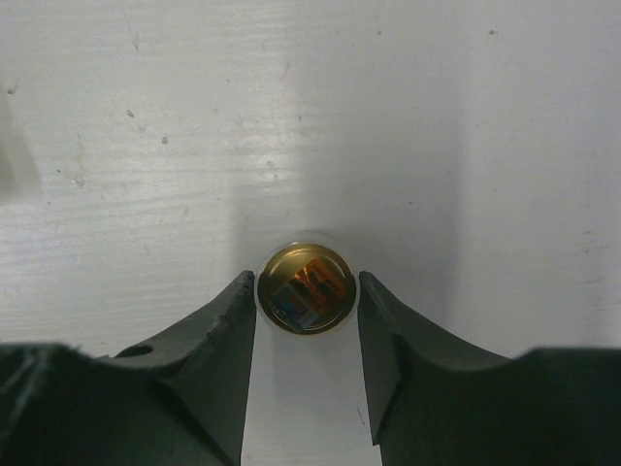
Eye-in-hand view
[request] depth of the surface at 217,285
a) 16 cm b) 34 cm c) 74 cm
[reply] a
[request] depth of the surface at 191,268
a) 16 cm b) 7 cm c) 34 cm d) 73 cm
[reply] a
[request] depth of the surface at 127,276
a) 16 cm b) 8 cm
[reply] a
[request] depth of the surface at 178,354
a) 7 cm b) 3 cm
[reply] a
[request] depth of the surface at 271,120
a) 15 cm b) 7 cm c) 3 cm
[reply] a
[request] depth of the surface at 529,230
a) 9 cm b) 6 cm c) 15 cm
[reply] c
